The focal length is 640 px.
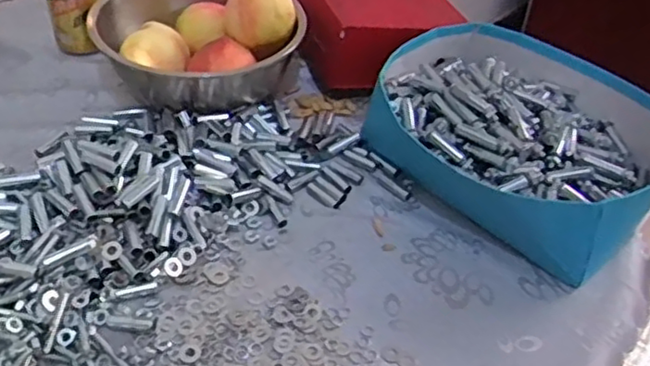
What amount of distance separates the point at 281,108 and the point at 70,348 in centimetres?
35.9

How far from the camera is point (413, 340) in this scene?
540 millimetres

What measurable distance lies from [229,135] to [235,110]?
84mm

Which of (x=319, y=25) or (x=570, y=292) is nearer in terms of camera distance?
(x=570, y=292)

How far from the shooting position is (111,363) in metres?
0.500

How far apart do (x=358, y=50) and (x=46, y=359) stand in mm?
443

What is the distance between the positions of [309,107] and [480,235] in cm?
26.2

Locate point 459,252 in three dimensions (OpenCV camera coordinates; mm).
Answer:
(130, 67, 618)

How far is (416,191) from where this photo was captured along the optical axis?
2.215 ft

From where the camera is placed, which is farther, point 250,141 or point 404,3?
point 404,3

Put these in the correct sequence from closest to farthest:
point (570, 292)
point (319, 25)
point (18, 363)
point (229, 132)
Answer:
point (18, 363) < point (570, 292) < point (229, 132) < point (319, 25)

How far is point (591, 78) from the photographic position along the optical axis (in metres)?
0.714

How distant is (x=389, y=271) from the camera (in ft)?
1.945

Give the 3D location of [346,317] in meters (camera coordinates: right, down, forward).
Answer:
(0.019, 0.115, 0.550)

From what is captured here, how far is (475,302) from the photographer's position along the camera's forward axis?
57.7 centimetres

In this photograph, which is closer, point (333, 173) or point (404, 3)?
point (333, 173)

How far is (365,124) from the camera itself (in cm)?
71.1

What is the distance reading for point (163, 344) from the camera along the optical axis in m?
0.518

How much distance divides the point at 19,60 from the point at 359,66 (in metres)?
0.420

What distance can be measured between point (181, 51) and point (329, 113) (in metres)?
0.183

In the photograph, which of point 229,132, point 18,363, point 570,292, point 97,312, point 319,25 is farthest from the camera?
point 319,25

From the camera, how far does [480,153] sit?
604 millimetres

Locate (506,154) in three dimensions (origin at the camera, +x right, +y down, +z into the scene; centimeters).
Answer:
(17.0, -2.7, 59.8)
